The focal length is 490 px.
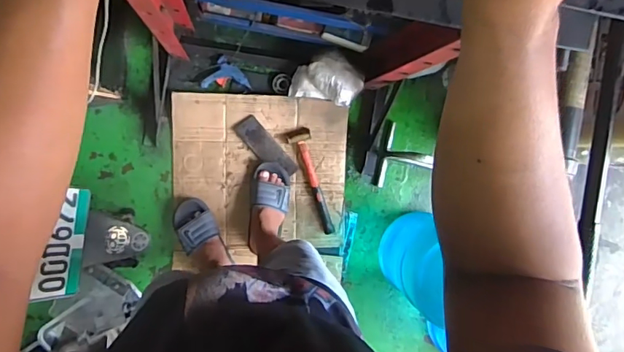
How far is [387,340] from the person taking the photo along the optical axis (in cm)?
151.7

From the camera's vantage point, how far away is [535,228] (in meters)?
0.347

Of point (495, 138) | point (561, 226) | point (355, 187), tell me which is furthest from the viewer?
point (355, 187)

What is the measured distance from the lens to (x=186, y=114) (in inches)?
54.70

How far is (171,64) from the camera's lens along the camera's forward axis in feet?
4.579

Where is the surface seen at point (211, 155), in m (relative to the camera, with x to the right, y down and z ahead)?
(-0.295, -0.061, 1.419)

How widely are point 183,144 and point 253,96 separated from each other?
245 millimetres

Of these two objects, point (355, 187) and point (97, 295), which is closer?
point (97, 295)

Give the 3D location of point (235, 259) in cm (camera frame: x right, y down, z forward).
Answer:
(-23.0, 25.0, 145.4)

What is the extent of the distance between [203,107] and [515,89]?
3.908 feet

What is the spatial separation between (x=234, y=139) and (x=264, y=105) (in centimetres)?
13.1

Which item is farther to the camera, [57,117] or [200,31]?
[200,31]

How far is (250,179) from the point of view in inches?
56.40

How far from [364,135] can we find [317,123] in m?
0.152

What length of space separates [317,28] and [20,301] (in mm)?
1119

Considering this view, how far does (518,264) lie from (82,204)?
943 mm

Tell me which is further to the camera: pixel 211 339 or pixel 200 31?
pixel 200 31

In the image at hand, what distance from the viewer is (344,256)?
1.490 m

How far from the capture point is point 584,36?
21.10 inches

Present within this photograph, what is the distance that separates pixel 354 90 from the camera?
135.1 cm

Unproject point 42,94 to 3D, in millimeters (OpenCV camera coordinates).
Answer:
(-173, -52, 313)

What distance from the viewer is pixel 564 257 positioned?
1.185 ft

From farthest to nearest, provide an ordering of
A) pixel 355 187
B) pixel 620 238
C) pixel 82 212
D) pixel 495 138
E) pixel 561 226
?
1. pixel 620 238
2. pixel 355 187
3. pixel 82 212
4. pixel 561 226
5. pixel 495 138
